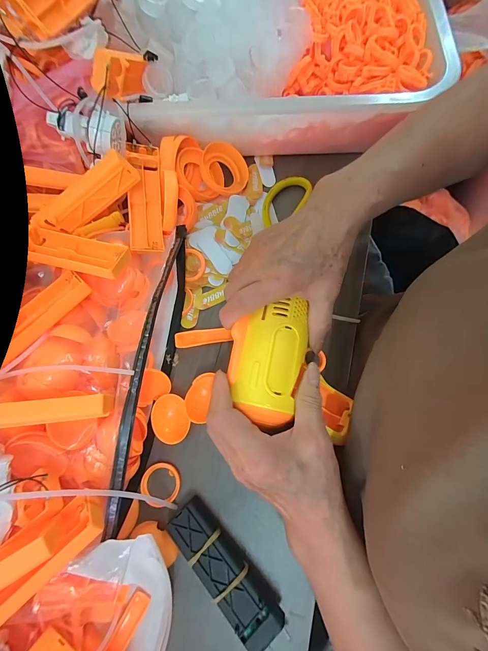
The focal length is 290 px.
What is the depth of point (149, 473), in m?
0.26
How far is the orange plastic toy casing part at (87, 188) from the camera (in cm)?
27.7
